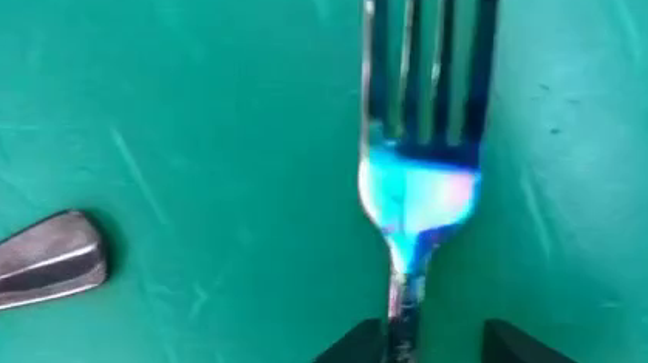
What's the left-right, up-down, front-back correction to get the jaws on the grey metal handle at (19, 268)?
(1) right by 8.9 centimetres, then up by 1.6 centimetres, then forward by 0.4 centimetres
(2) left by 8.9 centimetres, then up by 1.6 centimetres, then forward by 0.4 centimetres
2
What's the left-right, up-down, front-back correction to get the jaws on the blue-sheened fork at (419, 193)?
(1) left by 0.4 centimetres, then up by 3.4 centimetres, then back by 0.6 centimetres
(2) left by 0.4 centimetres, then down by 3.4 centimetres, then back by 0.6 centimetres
1
